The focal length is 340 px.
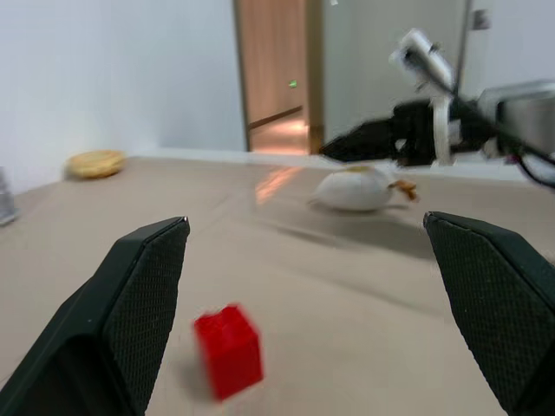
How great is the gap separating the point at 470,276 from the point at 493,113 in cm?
23.9

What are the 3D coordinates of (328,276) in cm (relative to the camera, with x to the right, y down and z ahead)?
(4.4, 5.9, 30.0)

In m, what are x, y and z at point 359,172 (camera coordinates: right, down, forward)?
(0.092, -0.040, 0.389)

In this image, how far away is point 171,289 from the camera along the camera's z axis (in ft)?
0.280

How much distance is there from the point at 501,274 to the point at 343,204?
1.064 feet

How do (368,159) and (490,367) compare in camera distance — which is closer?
(490,367)

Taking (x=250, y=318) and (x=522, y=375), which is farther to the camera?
(x=250, y=318)

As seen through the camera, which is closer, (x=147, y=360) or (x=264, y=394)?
(x=147, y=360)

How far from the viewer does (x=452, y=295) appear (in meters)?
0.088

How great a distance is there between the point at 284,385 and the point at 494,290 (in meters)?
0.161

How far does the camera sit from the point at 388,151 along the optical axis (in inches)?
12.10

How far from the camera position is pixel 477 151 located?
11.14 inches

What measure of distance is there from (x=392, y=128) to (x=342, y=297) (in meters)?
0.153

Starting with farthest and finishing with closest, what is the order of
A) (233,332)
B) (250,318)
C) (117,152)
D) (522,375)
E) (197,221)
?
1. (117,152)
2. (197,221)
3. (250,318)
4. (233,332)
5. (522,375)

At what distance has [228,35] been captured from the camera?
39.66 inches

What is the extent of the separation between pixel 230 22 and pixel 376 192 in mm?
862

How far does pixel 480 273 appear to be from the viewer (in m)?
0.075

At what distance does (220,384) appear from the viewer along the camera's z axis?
184 mm

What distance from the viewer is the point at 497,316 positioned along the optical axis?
0.069 meters

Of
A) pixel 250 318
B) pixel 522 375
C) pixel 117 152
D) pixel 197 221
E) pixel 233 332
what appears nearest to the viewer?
pixel 522 375

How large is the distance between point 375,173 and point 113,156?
535 millimetres

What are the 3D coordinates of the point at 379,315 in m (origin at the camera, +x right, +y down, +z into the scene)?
(0.074, 0.078, 0.248)

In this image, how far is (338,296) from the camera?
271 millimetres
